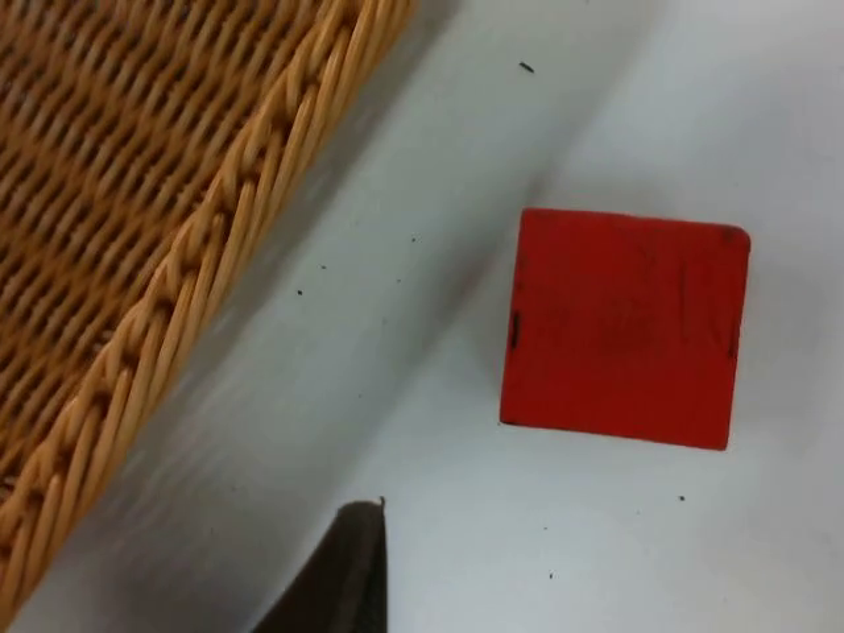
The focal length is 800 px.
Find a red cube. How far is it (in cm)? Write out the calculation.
Pixel: (620, 329)
Endpoints: (510, 314), (738, 339)
Size in pixels = √((738 - 510)² + (339 - 314)²) = 229 px
True size ≈ 4.8 cm
Distance = focal length × true size / size in pixels = 800 × 4.8 / 229 = 16.8 cm
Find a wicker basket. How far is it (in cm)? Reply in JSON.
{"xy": [199, 264], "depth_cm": 17.2}
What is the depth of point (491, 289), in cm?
22.7
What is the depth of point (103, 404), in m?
0.17
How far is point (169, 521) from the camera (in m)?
0.24
